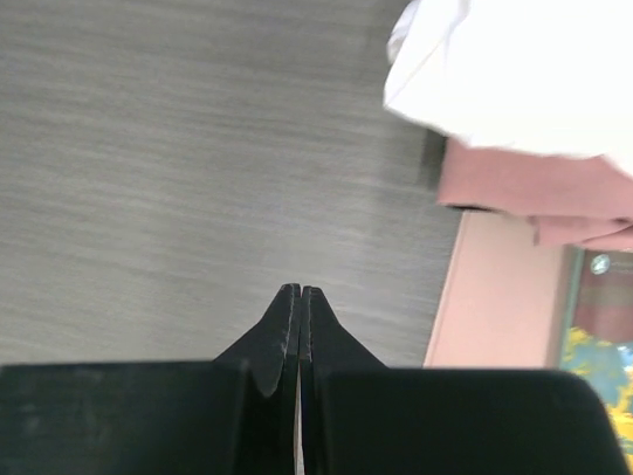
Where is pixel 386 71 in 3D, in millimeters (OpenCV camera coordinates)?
(44, -103, 286)

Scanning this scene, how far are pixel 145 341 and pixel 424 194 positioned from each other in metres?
0.232

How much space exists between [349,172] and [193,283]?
13.8 cm

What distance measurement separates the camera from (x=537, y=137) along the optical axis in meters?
0.205

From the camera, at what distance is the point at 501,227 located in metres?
0.293

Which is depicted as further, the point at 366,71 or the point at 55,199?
the point at 55,199

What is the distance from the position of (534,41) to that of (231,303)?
244 mm

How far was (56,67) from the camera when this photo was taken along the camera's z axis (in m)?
0.313

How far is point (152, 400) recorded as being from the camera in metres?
0.033

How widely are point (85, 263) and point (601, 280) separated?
0.348 metres

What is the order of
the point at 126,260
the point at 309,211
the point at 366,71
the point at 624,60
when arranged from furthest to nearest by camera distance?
the point at 126,260
the point at 309,211
the point at 366,71
the point at 624,60

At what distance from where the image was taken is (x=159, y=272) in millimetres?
333

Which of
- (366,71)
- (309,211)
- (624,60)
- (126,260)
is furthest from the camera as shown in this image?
(126,260)

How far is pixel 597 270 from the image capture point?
0.884ft

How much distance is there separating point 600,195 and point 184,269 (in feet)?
0.861

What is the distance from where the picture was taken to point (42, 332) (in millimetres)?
357

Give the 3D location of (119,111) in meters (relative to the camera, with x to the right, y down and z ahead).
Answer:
(-0.136, -0.087, 0.313)

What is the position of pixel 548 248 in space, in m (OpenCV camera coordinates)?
(0.147, 0.007, 0.291)

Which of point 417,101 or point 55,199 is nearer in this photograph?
point 417,101

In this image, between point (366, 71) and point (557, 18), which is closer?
point (557, 18)

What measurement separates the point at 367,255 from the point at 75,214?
0.215 meters

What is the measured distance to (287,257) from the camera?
0.319 metres

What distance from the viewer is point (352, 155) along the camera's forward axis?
29.9cm
